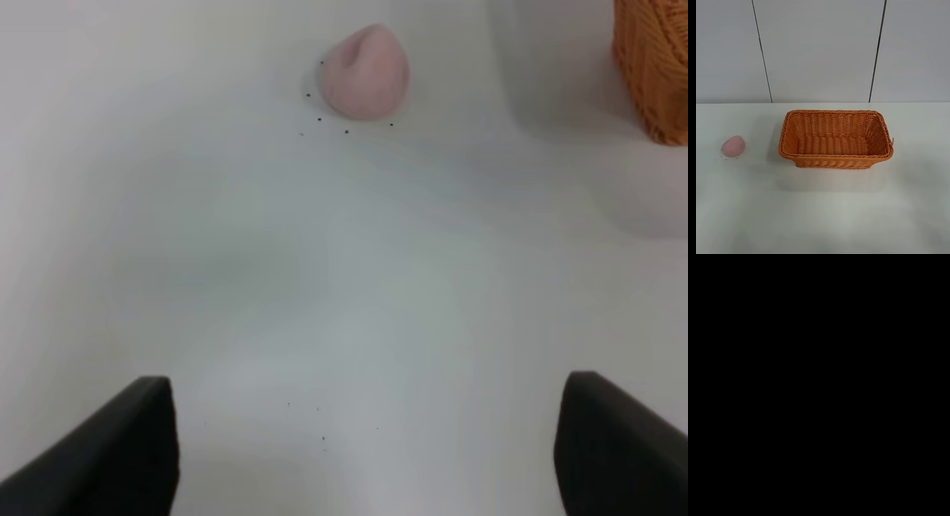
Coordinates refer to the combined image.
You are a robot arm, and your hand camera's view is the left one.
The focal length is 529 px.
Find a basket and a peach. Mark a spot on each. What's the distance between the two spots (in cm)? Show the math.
Basket: at (652, 65), depth: about 38.1 cm
Peach: at (366, 72), depth: about 43.5 cm
Gap in the image plane: about 20.1 cm
Depth gap = 43.5 - 38.1 = 5.4 cm
Distance = sqrt(gap in the image plane^2 + depth gap^2) = sqrt(20.1^2 + 5.4^2) = 20.8 cm
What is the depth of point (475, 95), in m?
0.467
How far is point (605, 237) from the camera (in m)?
0.393
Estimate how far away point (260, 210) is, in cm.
41.2
